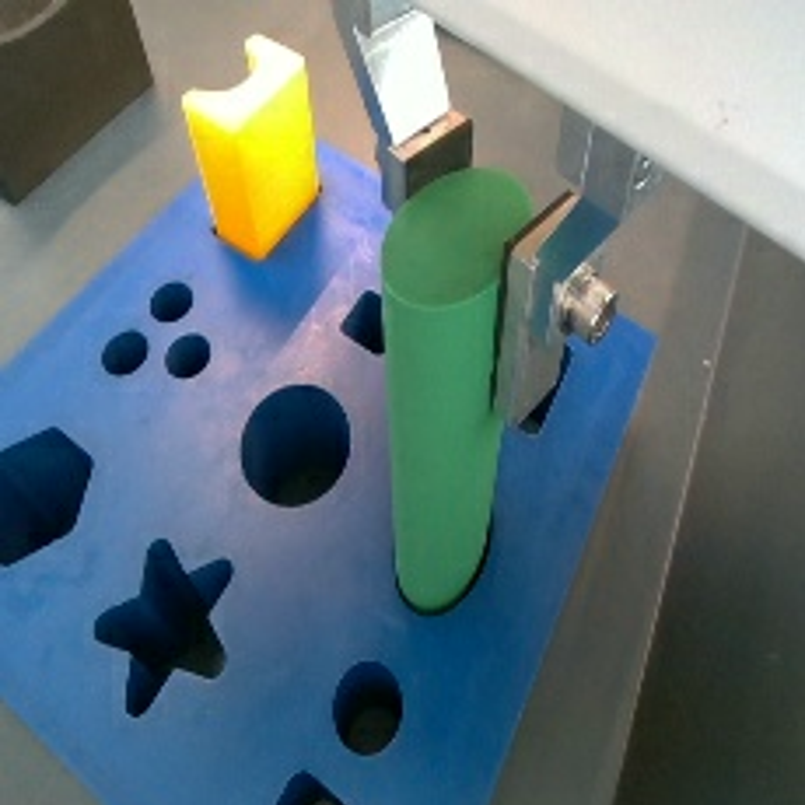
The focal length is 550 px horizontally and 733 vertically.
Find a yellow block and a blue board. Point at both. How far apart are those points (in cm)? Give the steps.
Yellow block: pixel (250, 148), depth ≈ 22.6 cm
Blue board: pixel (208, 754), depth ≈ 17.1 cm
Offset across the image ≈ 16.6 cm
Depth offset = 22.6 - 17.1 = 5.5 cm
Distance = √(offset across the image² + depth offset²) = √(16.6² + 5.5²) = 17.5 cm
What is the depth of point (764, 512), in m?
0.241
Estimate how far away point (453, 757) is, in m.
0.175
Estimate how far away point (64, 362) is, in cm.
22.8
